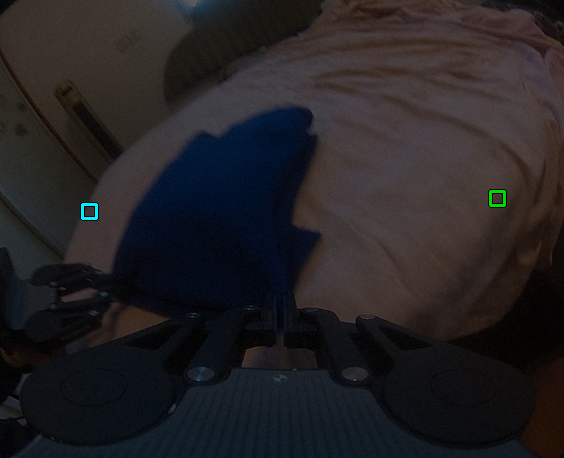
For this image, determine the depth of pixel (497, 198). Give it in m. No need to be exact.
Approx. 0.15 meters
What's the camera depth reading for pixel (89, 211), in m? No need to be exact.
Approx. 0.54 meters
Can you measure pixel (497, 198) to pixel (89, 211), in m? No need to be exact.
Approx. 0.76 meters
